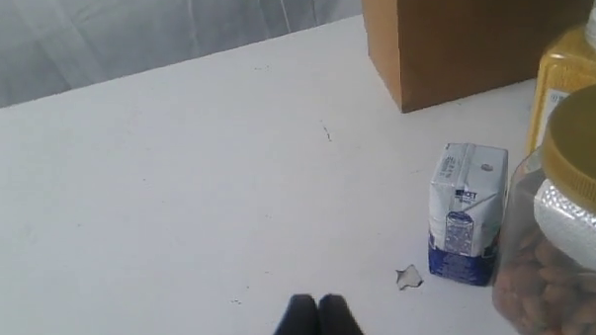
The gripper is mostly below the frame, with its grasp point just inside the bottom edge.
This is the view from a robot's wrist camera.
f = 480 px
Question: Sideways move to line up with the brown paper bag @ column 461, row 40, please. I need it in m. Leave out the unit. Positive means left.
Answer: -0.140

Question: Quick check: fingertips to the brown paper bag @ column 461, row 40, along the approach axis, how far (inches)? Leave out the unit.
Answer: 15.2

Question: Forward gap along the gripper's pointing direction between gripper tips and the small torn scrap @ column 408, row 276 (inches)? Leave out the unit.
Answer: 9.4

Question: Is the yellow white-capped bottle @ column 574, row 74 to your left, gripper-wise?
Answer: No.

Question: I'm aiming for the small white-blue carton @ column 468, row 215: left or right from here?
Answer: right

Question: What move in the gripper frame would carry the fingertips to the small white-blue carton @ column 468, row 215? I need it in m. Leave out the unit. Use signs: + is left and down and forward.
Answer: [-0.101, 0.050, 0.196]

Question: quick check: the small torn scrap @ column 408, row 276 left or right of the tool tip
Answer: right

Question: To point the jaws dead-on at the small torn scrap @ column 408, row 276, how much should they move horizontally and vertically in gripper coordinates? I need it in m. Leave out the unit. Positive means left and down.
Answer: [-0.075, 0.119]

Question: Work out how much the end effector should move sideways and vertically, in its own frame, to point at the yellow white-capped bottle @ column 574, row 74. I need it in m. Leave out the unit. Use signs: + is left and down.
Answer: [-0.183, -0.034]

